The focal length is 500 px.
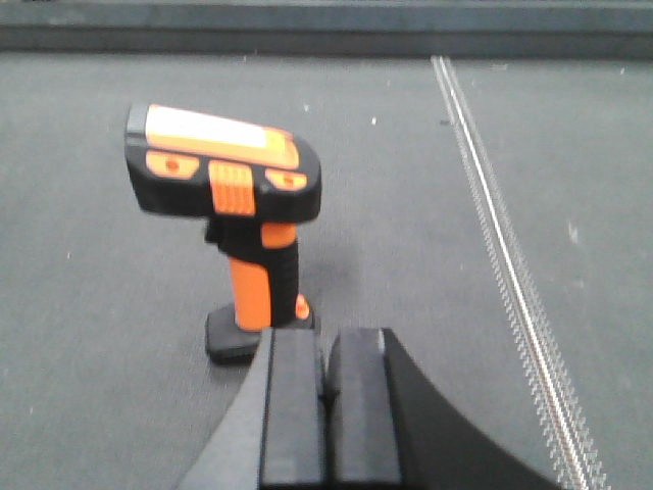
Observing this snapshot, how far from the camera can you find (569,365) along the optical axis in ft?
1.187

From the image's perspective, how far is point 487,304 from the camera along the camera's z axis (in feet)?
1.335

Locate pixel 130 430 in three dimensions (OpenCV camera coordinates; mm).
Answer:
(-123, 130, 325)

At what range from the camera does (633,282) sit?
0.423 meters

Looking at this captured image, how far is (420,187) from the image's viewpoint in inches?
20.86

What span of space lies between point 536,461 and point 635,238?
25.7cm

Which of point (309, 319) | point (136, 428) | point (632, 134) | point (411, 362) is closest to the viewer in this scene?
point (411, 362)

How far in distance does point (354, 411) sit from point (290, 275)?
248 mm

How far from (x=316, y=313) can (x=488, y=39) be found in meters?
0.575

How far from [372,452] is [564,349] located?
0.345 meters

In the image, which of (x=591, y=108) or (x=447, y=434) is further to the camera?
(x=591, y=108)

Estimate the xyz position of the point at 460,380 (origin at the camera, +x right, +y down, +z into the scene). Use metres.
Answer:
(0.097, 0.107, 0.354)

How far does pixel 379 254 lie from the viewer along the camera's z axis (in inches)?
17.82

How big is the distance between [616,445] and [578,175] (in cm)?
31.0

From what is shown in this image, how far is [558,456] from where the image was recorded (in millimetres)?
312

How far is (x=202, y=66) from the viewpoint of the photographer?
77.2cm

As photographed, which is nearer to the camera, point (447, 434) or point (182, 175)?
point (447, 434)

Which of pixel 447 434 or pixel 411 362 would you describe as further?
pixel 411 362

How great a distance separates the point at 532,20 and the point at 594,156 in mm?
288

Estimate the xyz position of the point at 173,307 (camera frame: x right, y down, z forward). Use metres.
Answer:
(-0.118, 0.064, 0.404)

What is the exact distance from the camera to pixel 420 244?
0.463 m

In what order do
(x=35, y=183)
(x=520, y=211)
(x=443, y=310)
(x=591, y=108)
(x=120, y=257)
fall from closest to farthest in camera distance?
(x=443, y=310) < (x=120, y=257) < (x=520, y=211) < (x=35, y=183) < (x=591, y=108)

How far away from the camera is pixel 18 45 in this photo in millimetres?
820
